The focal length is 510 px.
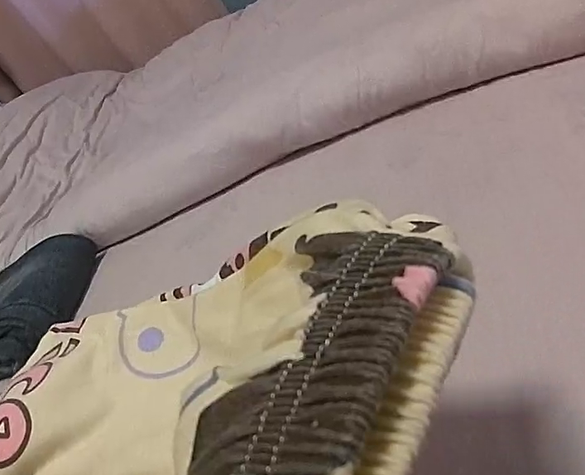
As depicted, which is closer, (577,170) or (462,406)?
(462,406)

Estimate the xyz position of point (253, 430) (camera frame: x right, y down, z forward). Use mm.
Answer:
(-6, 29, 74)

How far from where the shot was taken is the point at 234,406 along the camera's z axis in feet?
0.266

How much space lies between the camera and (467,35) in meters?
0.473

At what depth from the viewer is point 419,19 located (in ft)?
1.685

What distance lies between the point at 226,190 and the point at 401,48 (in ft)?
0.914

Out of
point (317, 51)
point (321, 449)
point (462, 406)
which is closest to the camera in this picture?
point (321, 449)

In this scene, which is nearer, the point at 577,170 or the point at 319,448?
the point at 319,448

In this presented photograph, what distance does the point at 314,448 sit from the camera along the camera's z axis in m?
0.069

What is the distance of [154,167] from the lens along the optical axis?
0.663 meters

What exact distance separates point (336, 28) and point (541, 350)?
55.6 cm

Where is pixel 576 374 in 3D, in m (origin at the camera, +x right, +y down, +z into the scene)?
(0.147, 0.064, 0.225)

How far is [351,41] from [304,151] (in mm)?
146

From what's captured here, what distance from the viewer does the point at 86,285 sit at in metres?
0.676

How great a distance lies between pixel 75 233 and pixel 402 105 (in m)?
0.504

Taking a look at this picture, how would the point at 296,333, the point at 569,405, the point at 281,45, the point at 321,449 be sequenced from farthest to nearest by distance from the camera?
the point at 281,45 > the point at 569,405 > the point at 296,333 > the point at 321,449

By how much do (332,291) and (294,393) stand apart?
0.023 metres

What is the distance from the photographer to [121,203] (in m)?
0.688

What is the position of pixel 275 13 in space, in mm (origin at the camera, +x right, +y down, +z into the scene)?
(-31, -454, 956)

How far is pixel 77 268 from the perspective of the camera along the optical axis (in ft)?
2.178

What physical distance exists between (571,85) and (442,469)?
373 mm

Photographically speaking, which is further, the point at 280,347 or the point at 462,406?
the point at 462,406

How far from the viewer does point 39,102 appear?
1165mm
